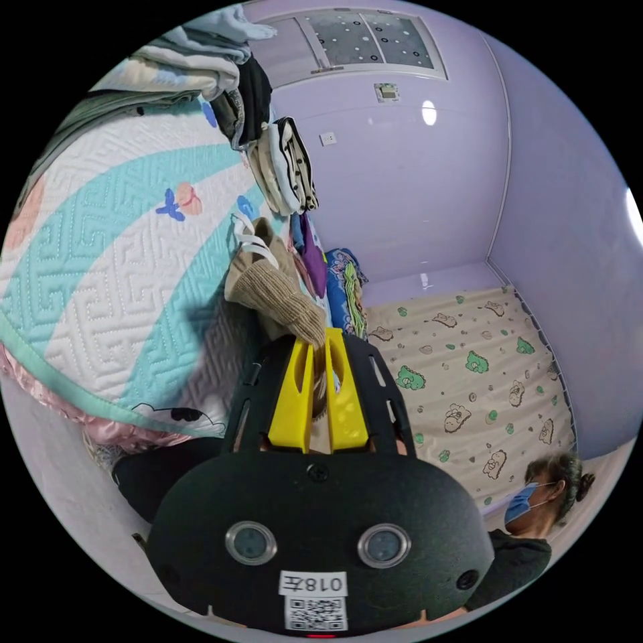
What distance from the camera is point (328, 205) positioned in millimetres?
1507

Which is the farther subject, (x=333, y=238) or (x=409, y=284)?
(x=409, y=284)

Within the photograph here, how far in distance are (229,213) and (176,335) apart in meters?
0.267

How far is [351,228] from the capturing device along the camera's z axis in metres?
1.708

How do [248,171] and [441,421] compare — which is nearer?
[248,171]

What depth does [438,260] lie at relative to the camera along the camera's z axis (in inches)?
80.97

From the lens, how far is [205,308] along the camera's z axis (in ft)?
0.668

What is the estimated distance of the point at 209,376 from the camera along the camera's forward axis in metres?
0.198

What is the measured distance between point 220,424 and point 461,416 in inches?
68.23

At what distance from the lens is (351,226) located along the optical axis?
5.545ft

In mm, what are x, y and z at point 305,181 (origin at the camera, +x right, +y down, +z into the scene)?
(-65, -501, 537)

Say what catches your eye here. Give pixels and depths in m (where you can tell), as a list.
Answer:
- cartoon-print curtain [469,375]: 1.348 m
- khaki shorts [271,284]

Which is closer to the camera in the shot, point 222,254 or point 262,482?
point 262,482

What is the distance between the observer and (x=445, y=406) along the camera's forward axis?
1.295 metres

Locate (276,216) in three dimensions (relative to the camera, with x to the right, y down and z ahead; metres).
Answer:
(-0.173, -0.407, 0.613)

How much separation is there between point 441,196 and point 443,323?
1.307 meters

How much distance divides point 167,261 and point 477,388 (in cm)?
197.5

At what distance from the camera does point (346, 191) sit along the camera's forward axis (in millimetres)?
1407
